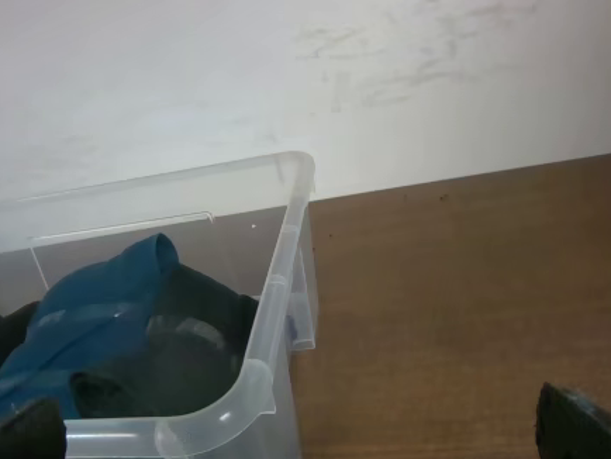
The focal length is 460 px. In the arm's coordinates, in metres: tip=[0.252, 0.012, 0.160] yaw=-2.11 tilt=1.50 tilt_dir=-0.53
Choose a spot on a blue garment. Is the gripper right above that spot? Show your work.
Blue garment: at (95, 310)
Where the gripper would land: below the image
Offset right in the image ≈ -0.164 m
Offset up in the image ≈ 0.211 m
Image right, in the arm's axes = (cos(yaw), sin(yaw)) = (cos(-2.11), sin(-2.11)) = (-0.513, -0.858)
Image up, in the arm's axes = (-sin(yaw), cos(yaw)) = (0.858, -0.513)
Move = offset right · image right + offset up · image up = -0.164 · (-0.513, -0.858) + 0.211 · (0.858, -0.513) = (0.265, 0.032) m
Target = tip + move = (0.252, 0.012) + (0.265, 0.032) = (0.517, 0.044) m
Length of the move = √(0.265² + 0.032²) = 0.267 m
Lined up (within 0.02 m)? 0.267 ≥ 0.02, so no
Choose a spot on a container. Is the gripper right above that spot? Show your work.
Container: at (182, 448)
Where the gripper would land: below the image
Offset right in the image ≈ -0.042 m
Offset up in the image ≈ 0.033 m
Image right, in the arm's axes = (cos(yaw), sin(yaw)) = (cos(-2.11), sin(-2.11)) = (-0.513, -0.858)
Image up, in the arm's axes = (-sin(yaw), cos(yaw)) = (0.858, -0.513)
Move = offset right · image right + offset up · image up = -0.042 · (-0.513, -0.858) + 0.033 · (0.858, -0.513) = (0.050, 0.019) m
Target = tip + move = (0.252, 0.012) + (0.050, 0.019) = (0.302, 0.031) m
Length of the move = √(0.050² + 0.019²) = 0.053 m
Lined up (within 0.02 m)? 0.053 ≥ 0.02, so no
